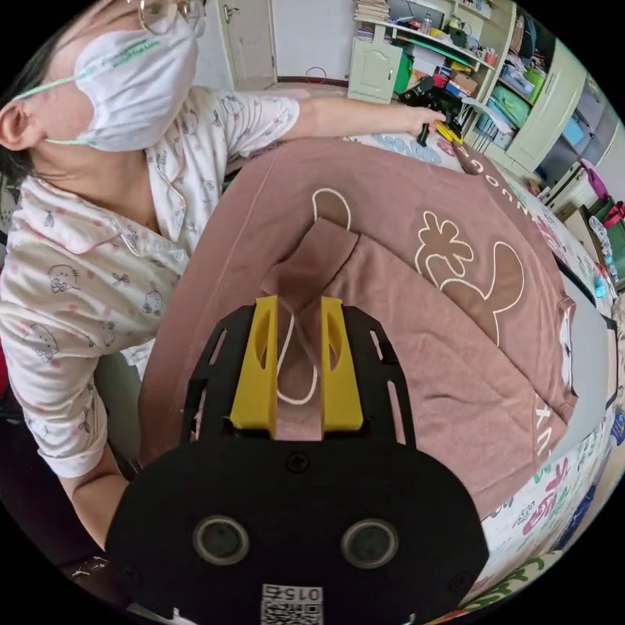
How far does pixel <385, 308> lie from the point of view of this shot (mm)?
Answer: About 267 millimeters from the camera.
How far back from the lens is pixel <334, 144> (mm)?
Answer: It's roughly 361 millimeters from the lens.
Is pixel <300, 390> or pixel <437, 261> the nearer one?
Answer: Closer: pixel <300, 390>
